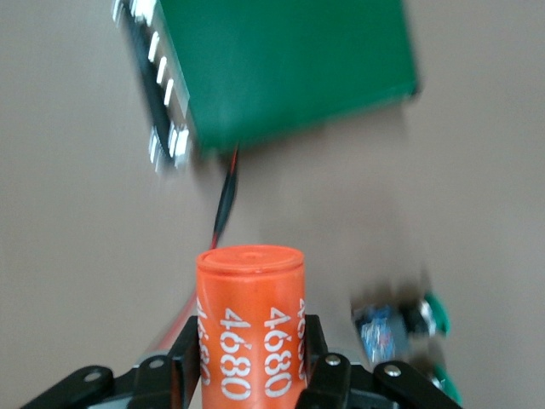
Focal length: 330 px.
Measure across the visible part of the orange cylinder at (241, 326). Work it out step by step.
Actual size ≈ 4.3 cm
Opposite edges: (199, 327), (304, 326)
Size in the image = √((304 − 199)² + (327 − 326)²) = 105 px
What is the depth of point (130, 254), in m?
0.281
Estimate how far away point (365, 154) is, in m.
0.290
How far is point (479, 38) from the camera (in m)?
0.285
